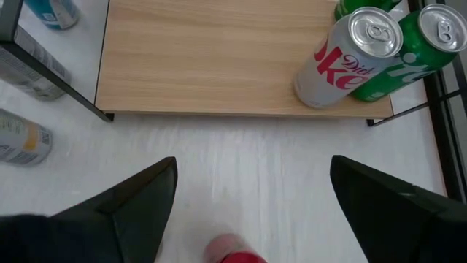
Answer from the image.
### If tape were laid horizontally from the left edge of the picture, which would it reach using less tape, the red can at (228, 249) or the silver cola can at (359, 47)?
the red can

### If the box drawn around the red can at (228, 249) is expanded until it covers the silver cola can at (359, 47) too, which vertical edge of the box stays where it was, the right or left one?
left

